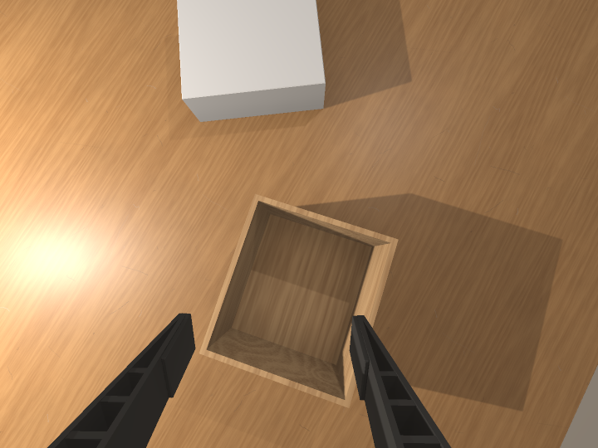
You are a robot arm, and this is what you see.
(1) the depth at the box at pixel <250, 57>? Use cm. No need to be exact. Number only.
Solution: 34
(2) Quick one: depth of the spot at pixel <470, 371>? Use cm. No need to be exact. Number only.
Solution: 34
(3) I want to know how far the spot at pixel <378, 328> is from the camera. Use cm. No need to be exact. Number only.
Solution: 35
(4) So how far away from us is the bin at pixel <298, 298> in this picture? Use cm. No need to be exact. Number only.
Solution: 35
